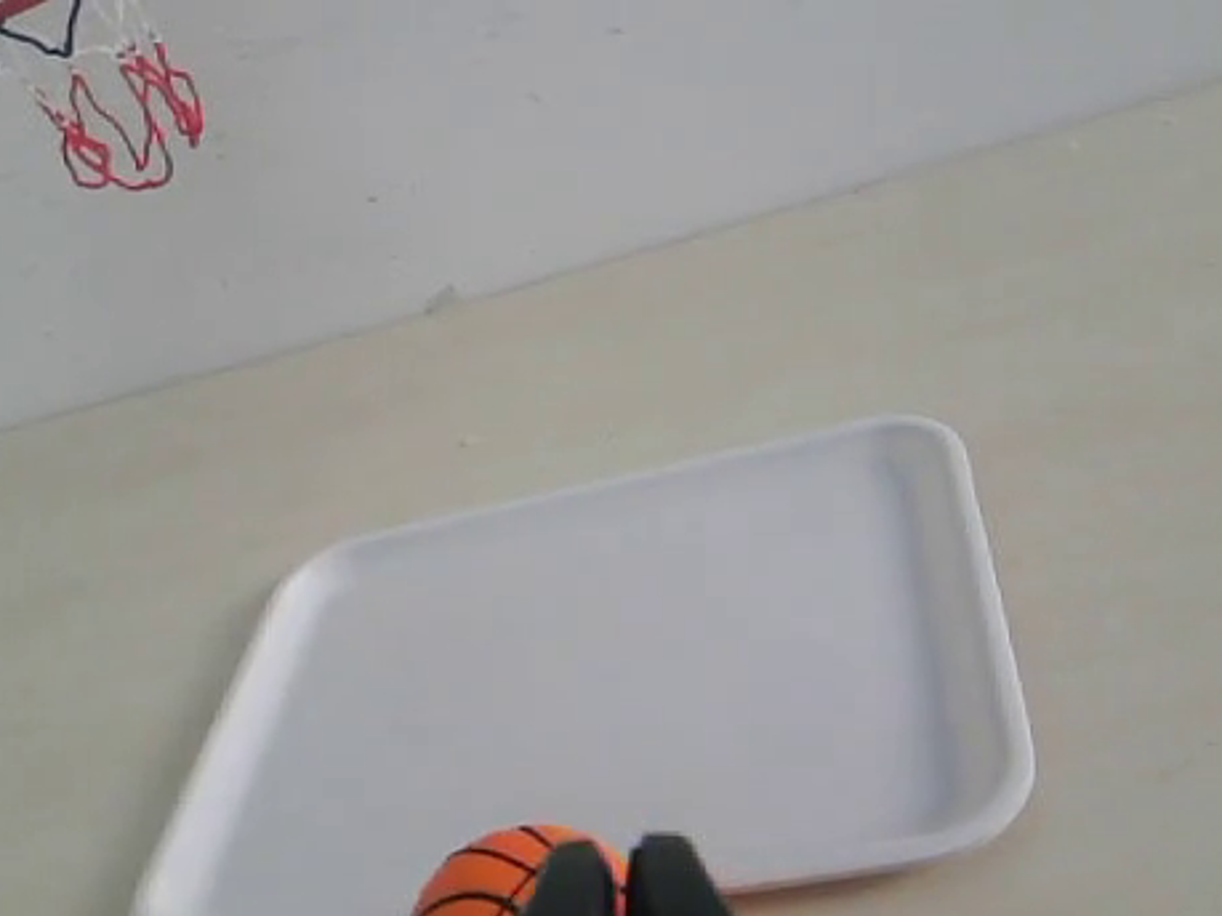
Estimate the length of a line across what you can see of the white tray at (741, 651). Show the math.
Actual size ≈ 26.5 cm
Edges: (179, 805), (1002, 617)
Apparent size = √((1002 - 179)² + (805 - 617)²) = 844 px
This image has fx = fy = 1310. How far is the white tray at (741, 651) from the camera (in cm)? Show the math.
Depth = focal length · actual size / apparent size = 1310 · 26.5 / 844 = 41.1 cm
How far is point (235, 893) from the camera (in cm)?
40.1
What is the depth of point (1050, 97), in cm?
61.1
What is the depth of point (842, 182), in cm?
64.1
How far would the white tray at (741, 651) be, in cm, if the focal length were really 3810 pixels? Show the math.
Depth = focal length · actual size / apparent size = 3810 · 26.5 / 844 = 119.6 cm
